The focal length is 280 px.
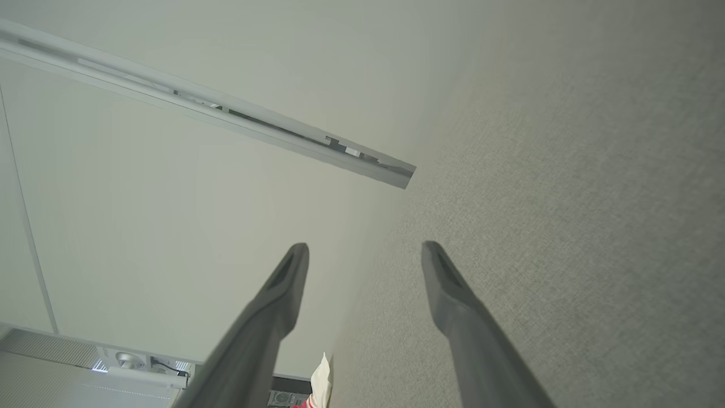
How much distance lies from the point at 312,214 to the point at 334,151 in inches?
7.53

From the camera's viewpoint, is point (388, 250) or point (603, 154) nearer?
point (603, 154)

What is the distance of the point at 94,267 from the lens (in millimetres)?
854

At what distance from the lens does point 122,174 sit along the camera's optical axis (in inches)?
28.01

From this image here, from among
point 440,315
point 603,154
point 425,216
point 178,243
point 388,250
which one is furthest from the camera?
point 178,243

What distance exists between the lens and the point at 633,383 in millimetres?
113

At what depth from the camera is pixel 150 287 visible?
90.5 cm

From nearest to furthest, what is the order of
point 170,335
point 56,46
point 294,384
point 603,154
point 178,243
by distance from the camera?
point 603,154
point 56,46
point 178,243
point 170,335
point 294,384

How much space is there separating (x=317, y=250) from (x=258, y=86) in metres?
0.47

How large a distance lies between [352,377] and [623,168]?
39.5cm

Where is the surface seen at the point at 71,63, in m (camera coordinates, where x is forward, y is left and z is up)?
(0.571, 0.633, 0.357)

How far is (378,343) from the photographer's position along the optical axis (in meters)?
0.35

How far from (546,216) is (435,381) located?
153 mm

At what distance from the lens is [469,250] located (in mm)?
228

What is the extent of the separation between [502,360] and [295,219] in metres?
0.78

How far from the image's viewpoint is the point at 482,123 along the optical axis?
268 millimetres

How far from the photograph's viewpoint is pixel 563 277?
0.15m

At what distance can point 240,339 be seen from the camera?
2.61 inches

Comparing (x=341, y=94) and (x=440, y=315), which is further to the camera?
(x=341, y=94)

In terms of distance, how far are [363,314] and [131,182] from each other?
721 millimetres

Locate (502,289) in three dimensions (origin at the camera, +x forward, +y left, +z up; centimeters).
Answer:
(18.7, -9.4, -4.2)

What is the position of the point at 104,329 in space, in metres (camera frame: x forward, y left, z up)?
(0.995, 0.945, -0.374)

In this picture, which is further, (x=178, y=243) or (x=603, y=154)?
(x=178, y=243)
